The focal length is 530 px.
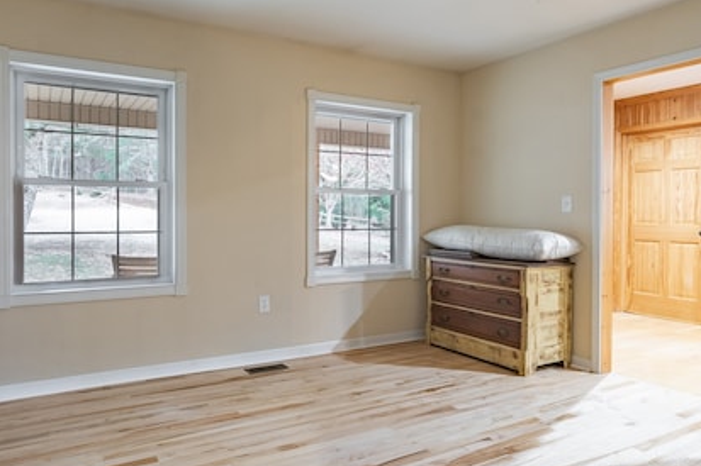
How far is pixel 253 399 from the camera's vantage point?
314 centimetres

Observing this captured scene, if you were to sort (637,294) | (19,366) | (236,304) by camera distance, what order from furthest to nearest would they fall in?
(637,294), (236,304), (19,366)

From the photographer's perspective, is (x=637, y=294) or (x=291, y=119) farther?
(x=637, y=294)

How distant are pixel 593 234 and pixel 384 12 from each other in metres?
2.09

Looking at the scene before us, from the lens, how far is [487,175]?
15.0ft

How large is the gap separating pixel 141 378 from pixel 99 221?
1068 mm

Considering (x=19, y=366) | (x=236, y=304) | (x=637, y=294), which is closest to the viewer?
(x=19, y=366)

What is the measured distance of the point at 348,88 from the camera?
13.9 feet

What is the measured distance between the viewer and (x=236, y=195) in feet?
12.3

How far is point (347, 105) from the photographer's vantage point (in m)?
4.28

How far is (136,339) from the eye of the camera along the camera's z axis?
11.3ft

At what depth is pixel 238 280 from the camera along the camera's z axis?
12.4 feet

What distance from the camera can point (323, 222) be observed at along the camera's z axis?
170 inches

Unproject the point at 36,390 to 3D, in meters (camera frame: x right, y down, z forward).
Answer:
(-1.87, 0.94, 3.15)

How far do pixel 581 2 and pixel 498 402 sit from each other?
2.47 metres

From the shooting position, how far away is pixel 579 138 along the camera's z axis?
149 inches

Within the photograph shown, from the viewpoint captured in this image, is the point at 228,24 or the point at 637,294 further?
the point at 637,294

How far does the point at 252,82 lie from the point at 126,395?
2258 mm

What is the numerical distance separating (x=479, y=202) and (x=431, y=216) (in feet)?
1.42

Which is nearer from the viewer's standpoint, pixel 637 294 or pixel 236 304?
pixel 236 304

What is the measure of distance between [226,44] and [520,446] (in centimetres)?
312

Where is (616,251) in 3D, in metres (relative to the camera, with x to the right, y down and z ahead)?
(3.07, 0.21, 6.07)

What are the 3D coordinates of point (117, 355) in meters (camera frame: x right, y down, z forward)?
(-1.50, 0.78, 3.40)
